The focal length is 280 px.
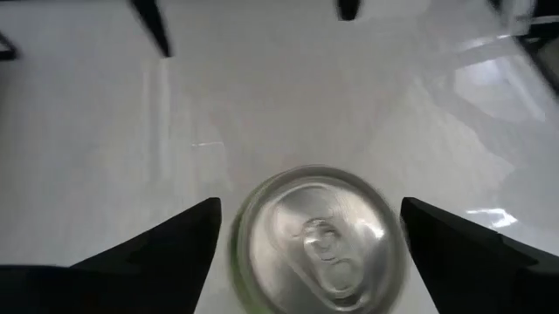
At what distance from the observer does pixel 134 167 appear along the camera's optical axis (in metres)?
0.223

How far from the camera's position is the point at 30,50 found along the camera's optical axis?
10.49 inches

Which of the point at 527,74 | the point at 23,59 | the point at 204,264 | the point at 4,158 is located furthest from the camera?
the point at 527,74

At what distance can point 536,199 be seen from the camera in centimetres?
23.1

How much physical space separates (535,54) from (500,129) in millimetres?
122

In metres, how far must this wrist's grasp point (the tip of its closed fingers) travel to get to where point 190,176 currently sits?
0.139

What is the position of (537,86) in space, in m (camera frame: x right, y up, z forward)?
(0.259, 0.074, 0.284)

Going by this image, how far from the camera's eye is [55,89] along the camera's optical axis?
25.0 cm

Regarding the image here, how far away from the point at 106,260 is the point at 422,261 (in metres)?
0.089

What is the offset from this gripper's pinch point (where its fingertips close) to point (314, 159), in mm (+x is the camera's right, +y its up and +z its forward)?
(17, 20, 125)

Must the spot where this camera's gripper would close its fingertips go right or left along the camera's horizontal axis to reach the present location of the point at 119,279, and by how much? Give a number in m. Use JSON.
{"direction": "left", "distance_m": 0.040}

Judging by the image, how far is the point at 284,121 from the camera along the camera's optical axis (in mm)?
249

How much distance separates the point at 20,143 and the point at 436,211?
295 mm

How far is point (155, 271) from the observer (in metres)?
0.063

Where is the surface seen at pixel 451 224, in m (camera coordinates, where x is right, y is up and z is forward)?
(0.048, -0.018, 0.080)

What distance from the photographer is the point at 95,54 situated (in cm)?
26.9

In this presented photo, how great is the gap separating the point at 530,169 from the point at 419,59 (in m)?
0.142

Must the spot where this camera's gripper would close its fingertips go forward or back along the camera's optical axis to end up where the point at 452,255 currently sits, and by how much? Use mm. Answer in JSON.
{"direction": "back", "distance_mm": 32}

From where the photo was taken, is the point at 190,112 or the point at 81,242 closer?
the point at 81,242

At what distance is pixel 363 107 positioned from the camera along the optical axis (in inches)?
10.25

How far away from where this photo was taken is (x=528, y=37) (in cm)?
31.5

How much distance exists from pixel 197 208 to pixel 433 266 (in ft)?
0.250

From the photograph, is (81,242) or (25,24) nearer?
(81,242)

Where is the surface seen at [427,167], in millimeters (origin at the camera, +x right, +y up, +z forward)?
(123, -6, 238)

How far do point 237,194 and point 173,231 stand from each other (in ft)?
0.470

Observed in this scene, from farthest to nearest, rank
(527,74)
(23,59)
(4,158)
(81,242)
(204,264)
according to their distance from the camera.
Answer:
(527,74), (23,59), (4,158), (81,242), (204,264)
